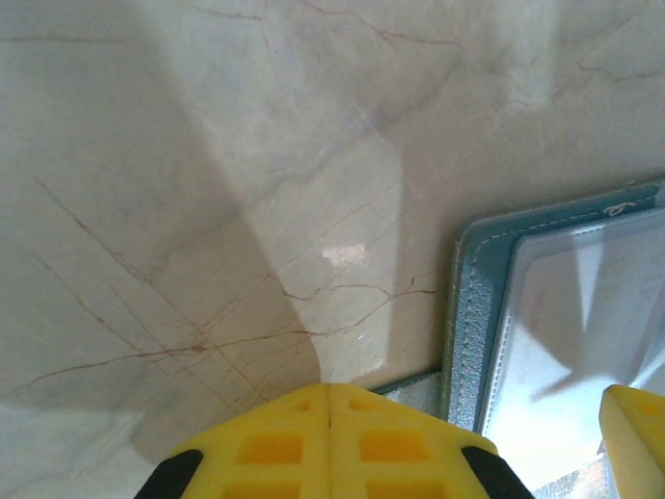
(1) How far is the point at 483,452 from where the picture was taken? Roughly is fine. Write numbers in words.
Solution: six centimetres
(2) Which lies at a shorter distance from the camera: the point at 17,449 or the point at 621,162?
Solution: the point at 17,449
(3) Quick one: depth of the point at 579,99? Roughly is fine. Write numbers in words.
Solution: nine centimetres
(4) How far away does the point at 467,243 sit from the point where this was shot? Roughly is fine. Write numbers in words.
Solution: eight centimetres
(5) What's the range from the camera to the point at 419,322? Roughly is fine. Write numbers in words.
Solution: nine centimetres
